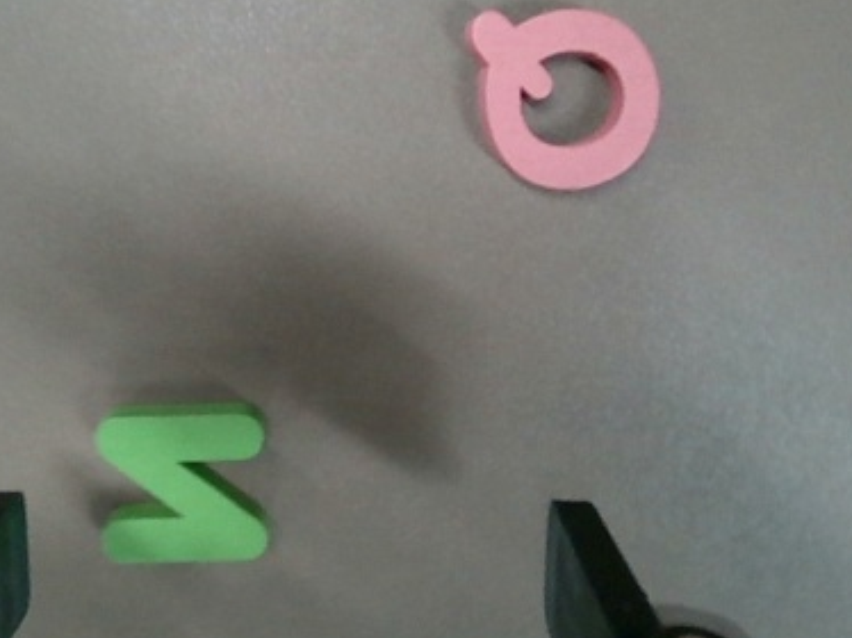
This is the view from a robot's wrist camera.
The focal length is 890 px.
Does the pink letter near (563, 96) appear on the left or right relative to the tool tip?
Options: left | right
right
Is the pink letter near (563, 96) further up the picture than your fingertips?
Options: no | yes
yes
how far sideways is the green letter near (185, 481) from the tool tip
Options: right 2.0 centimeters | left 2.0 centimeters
left 2.0 centimeters
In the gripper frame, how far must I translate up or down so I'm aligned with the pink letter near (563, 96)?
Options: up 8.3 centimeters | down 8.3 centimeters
up 8.3 centimeters
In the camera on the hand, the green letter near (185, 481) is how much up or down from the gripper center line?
up 0.9 centimeters
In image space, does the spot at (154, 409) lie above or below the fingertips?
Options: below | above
above
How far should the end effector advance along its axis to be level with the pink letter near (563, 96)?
1.2 centimeters
